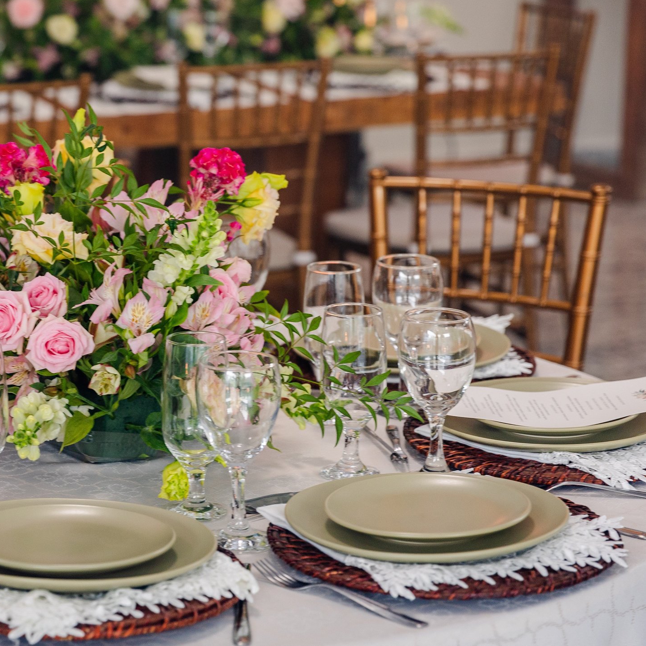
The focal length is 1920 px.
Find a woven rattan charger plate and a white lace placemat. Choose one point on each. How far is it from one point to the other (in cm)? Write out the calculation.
Woven rattan charger plate: pixel (446, 591), depth ≈ 176.8 cm
White lace placemat: pixel (70, 607), depth ≈ 171.9 cm
Difference across the image ≈ 34.6 cm
Depth difference = 176.8 − 171.9 = 4.9 cm
Straight-line distance = √(difference across the image² + depth difference²) = √(34.6² + 4.9²) = 34.9 cm
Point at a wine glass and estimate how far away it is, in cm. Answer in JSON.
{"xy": [237, 426], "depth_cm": 186.8}
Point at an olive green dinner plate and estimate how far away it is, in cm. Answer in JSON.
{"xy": [139, 574], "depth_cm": 178.0}
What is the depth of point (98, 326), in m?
2.062
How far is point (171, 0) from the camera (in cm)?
487.4
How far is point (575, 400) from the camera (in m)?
2.252
